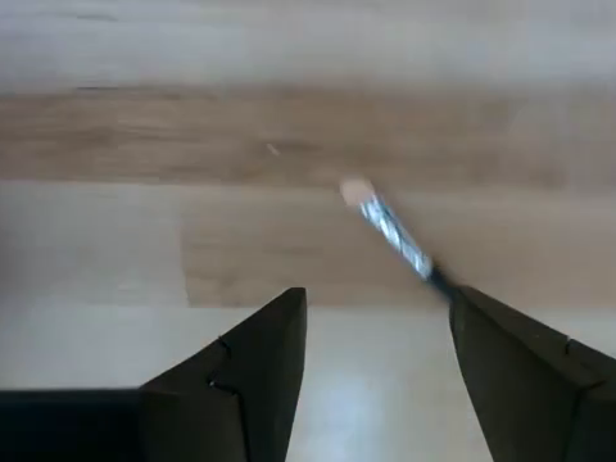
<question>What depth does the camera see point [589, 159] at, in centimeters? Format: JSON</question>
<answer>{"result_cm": 11.8}</answer>
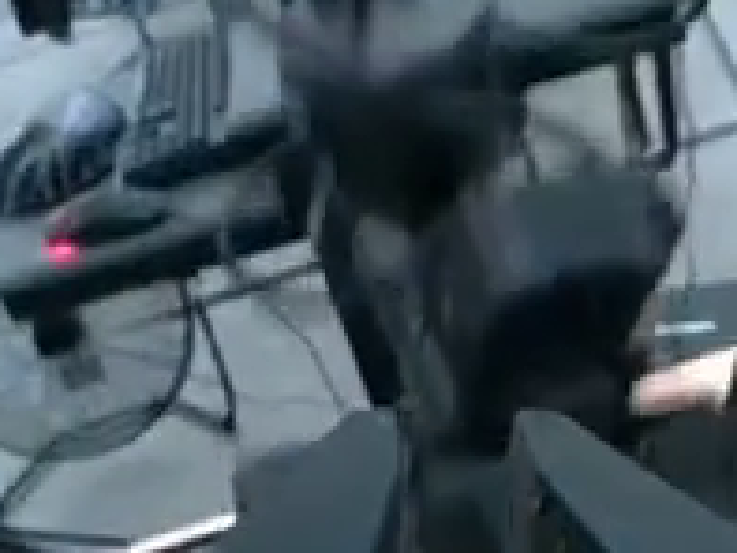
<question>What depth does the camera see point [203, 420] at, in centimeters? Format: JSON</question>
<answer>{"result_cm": 249.1}</answer>
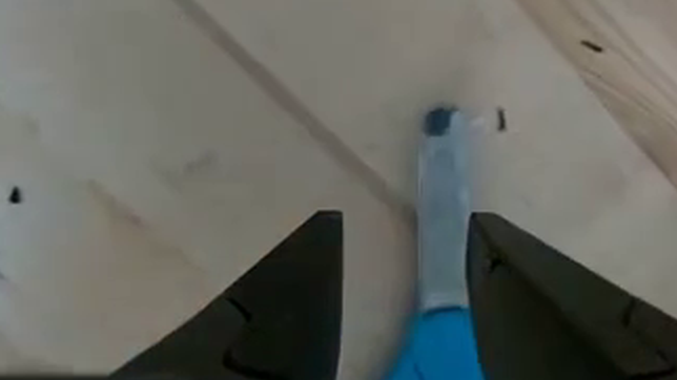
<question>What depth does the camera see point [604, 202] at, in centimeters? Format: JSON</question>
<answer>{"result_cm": 14.9}</answer>
